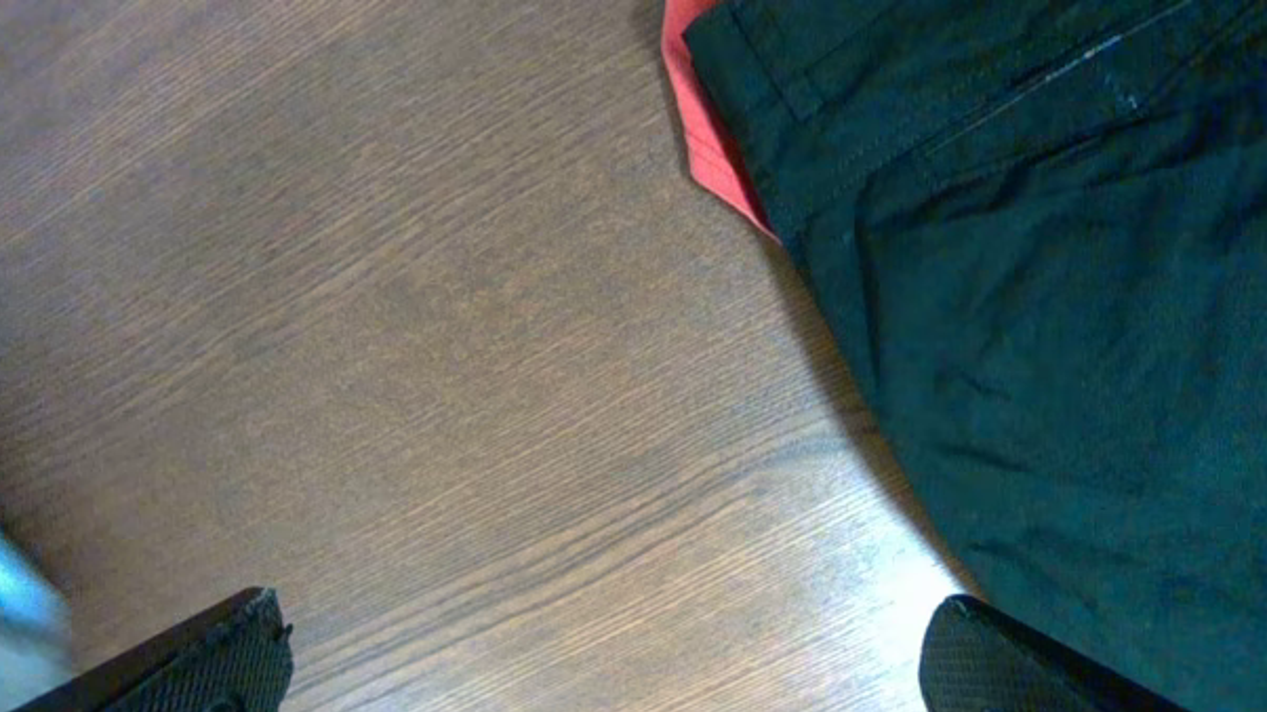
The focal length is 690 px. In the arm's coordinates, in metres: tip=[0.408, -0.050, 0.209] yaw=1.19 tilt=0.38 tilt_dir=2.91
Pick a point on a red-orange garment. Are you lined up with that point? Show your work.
Red-orange garment: pixel (716, 159)
Where the gripper would land: (633, 426)
Error right in the picture ≈ 0.035 m
Error up in the picture ≈ 0.118 m
Picture right, in the arm's axes = (cos(yaw), sin(yaw)) = (cos(1.19), sin(1.19)) = (0.372, 0.928)
Picture up, in the arm's axes = (-sin(yaw), cos(yaw)) = (-0.928, 0.372)
Move = error right × picture right + error up × picture up = 0.035 × (0.372, 0.928) + 0.118 × (-0.928, 0.372) = (-0.096, 0.076) m
Goal = tip + move = (0.408, -0.050) + (-0.096, 0.076) = (0.312, 0.026) m
Length of the move = √((-0.096)² + 0.076²) = 0.122 m
Lined up (within 0.02 m)? 0.122 ≥ 0.02, so no
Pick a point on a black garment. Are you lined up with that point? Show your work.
Black garment: pixel (1015, 156)
Where the gripper would land: (633, 426)
Error right in the picture ≈ 0.145 m
Error up in the picture ≈ 0.111 m
Picture right, in the arm's axes = (cos(yaw), sin(yaw)) = (cos(1.19), sin(1.19)) = (0.372, 0.928)
Picture up, in the arm's axes = (-sin(yaw), cos(yaw)) = (-0.928, 0.372)
Move = error right × picture right + error up × picture up = 0.145 × (0.372, 0.928) + 0.111 × (-0.928, 0.372) = (-0.049, 0.176) m
Goal = tip + move = (0.408, -0.050) + (-0.049, 0.176) = (0.359, 0.126) m
Length of the move = √((-0.049)² + 0.176²) = 0.183 m
Lined up (within 0.02 m)? 0.183 ≥ 0.02, so no
